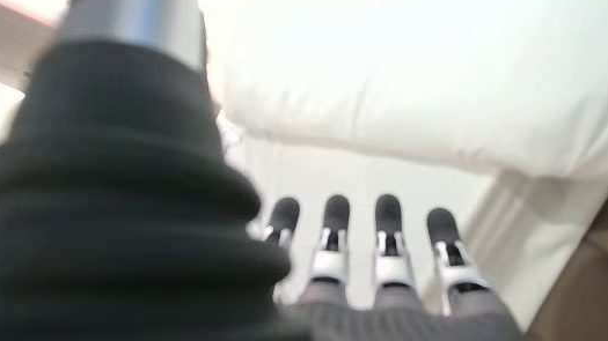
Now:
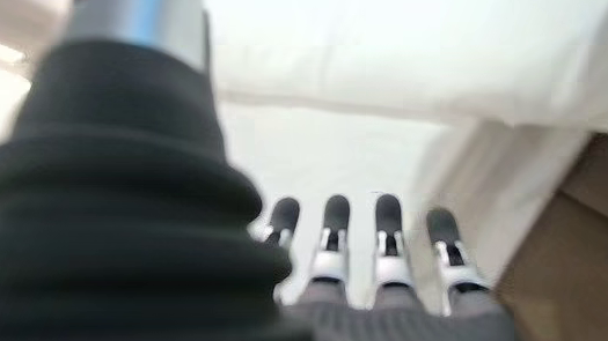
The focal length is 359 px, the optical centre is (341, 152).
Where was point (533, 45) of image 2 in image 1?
[548, 103]
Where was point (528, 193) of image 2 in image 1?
[554, 242]
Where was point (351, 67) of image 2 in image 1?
[380, 114]
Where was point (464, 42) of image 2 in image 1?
[485, 97]
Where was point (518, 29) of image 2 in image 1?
[534, 87]
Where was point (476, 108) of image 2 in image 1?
[496, 157]
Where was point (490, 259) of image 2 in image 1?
[516, 307]
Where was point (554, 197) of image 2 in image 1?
[580, 246]
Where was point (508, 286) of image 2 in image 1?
[535, 336]
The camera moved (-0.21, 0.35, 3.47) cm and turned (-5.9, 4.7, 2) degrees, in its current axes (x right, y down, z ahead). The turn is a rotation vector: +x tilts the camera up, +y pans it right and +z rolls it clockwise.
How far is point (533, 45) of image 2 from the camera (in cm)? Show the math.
Same point in image 1: (548, 103)
Lens distortion: small
Corrected for the turn = (548, 103) rotated by (5.9, -4.7, -2) degrees = (512, 61)
Parallax in x = 512 - 533 = -21 px
Pixels from centre = 512 - 341 = 171 px
Depth = (focal length · move right - pixels from centre · move ahead) / parallax = (359 · (-0.21) - 171 · 3.47) / (-21) = (-75.39 - 593.37) / (-21) = -668.76 / (-21) = 31.8 cm
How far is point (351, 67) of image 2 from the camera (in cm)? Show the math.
Same point in image 1: (380, 114)
Lens distortion: small
Corrected for the turn = (380, 114) rotated by (5.9, -4.7, -2) degrees = (349, 76)
Parallax in y = 76 - 67 = 9 px, too small to triangulate
Depth ≈ 44.8 cm
